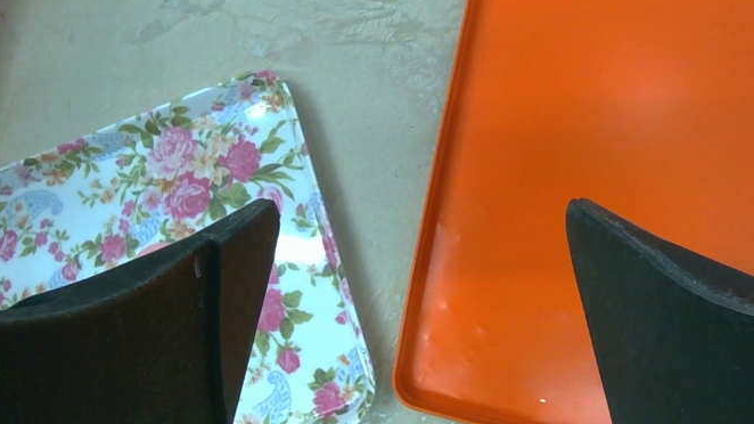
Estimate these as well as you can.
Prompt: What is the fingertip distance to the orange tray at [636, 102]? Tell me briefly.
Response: The orange tray at [636, 102] is located 191 millimetres from the end effector's fingertips.

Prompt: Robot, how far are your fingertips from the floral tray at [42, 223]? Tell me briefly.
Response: The straight-line distance between the gripper tips and the floral tray at [42, 223] is 292 millimetres.

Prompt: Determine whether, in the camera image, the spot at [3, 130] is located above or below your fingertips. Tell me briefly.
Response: The spot at [3, 130] appears above the fingertips in the camera image.

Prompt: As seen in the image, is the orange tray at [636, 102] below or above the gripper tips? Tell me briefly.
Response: The orange tray at [636, 102] appears above the gripper tips in the image.

